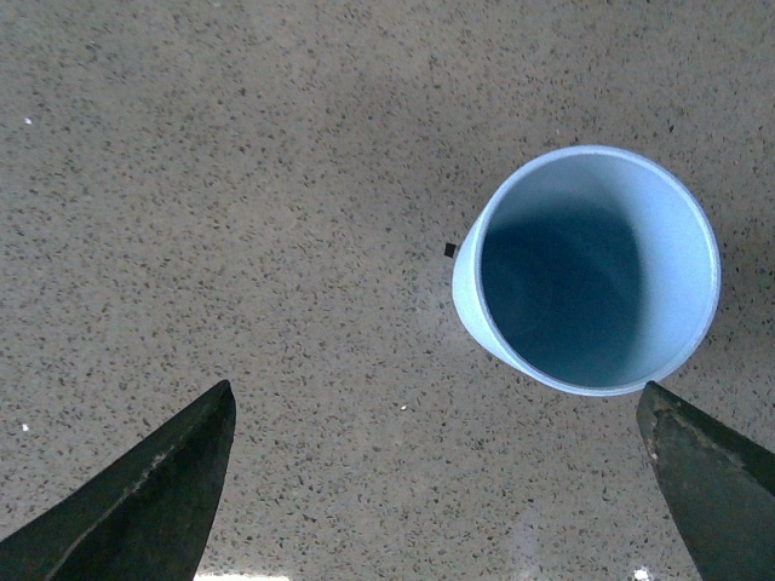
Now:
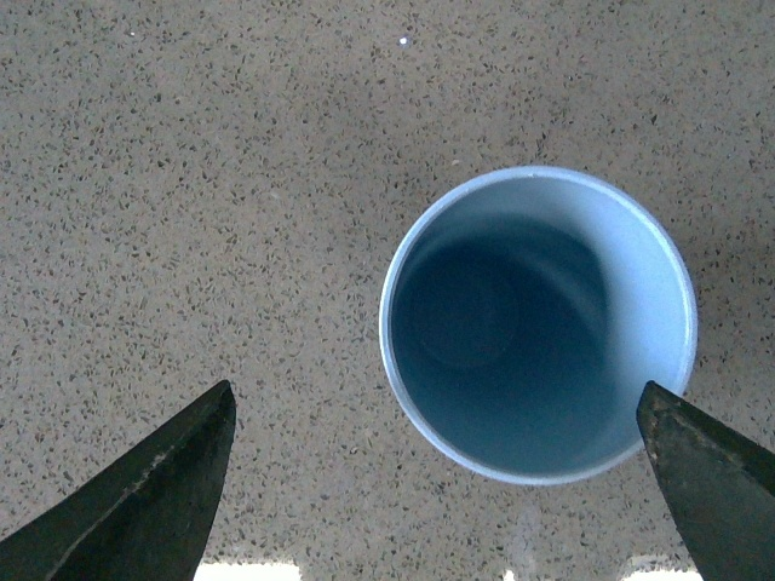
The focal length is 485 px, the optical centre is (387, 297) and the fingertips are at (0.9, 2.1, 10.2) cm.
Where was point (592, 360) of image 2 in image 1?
[622, 332]
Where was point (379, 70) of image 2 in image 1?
[436, 77]
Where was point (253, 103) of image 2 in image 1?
[325, 100]
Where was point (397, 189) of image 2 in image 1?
[449, 179]
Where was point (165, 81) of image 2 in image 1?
[249, 78]
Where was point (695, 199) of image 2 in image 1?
[706, 198]
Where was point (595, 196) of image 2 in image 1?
[641, 173]
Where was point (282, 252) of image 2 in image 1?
[346, 230]
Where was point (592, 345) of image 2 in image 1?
[623, 318]
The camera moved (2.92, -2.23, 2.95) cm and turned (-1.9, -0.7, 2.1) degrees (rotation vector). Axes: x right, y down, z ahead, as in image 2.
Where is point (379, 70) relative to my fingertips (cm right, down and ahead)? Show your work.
In image 1: (436, 77)
Lens distortion: small
Corrected for the turn = (436, 77) rotated by (1.9, 0.7, -2.1) degrees = (434, 55)
Parallax in x = 434 - 379 = 55 px
Pixels from centre = 434 - 387 = 47 px
Depth = (focal length × move right - pixels from centre × move ahead) / parallax = (485 × 2.92 - 47 × 2.95) / 55 = (1416.2 - 138.65) / 55 = 1277.55 / 55 = 23.2 cm
Right of the camera = (x - centre x) × depth / focal length = (379 - 387) × 23.2 / 485 = -0.4 cm
Down from the camera = (y - centre y) × depth / focal length = (70 - 297) × 23.2 / 485 = -10.9 cm
Offset = (right, down, depth) - fingertips = (-0.4, -10.9, 23.2) - (0.9, 2.1, 10.2) = (-1.3, -13.0, 13.0) cm
Would the fingertips close on that exact spot? no
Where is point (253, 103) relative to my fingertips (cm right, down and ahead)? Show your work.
In image 1: (325, 100)
Lens distortion: small
Corrected for the turn = (325, 100) rotated by (1.9, 0.7, -2.1) degrees = (323, 84)
Parallax in x = 323 - 253 = 70 px
Pixels from centre = 323 - 387 = -64 px
Depth = (focal length × move right - pixels from centre × move ahead) / parallax = (485 × 2.92 - (-64) × 2.95) / 70 = (1416.2 - (-188.8)) / 70 = 1605 / 70 = 22.9 cm
Right of the camera = (x - centre x) × depth / focal length = (253 - 387) × 22.9 / 485 = -6.3 cm
Down from the camera = (y - centre y) × depth / focal length = (103 - 297) × 22.9 / 485 = -9.2 cm
Offset = (right, down, depth) - fingertips = (-6.3, -9.2, 22.9) - (0.9, 2.1, 10.2) = (-7.2, -11.3, 12.7) cm
Would the fingertips close on that exact spot? no
